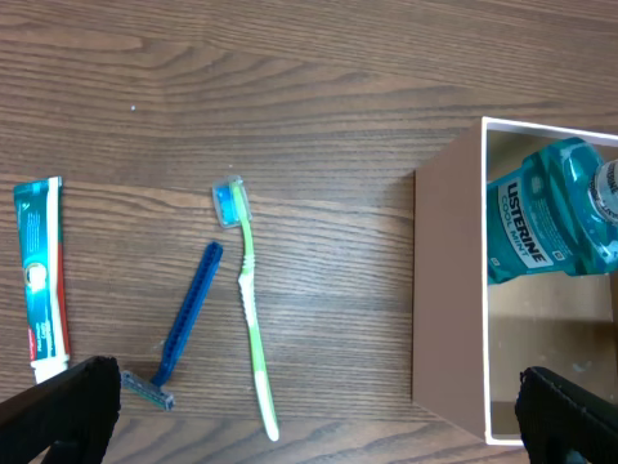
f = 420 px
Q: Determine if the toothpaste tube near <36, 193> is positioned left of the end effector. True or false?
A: True
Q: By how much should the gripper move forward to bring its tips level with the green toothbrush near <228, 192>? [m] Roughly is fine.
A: Approximately 0.22 meters
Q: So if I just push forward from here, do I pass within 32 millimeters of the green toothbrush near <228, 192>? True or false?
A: False
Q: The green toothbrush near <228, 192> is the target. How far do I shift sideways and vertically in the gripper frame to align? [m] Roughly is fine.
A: 0.06 meters left; 0.04 meters down
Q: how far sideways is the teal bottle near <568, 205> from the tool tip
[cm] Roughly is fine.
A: 13 centimeters right
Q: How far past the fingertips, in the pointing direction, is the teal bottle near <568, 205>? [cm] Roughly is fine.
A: Approximately 13 centimeters
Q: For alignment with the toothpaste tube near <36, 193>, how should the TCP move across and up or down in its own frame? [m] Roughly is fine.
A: 0.19 meters left; 0.03 meters down
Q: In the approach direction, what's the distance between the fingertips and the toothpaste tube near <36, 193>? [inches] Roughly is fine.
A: Approximately 8 inches
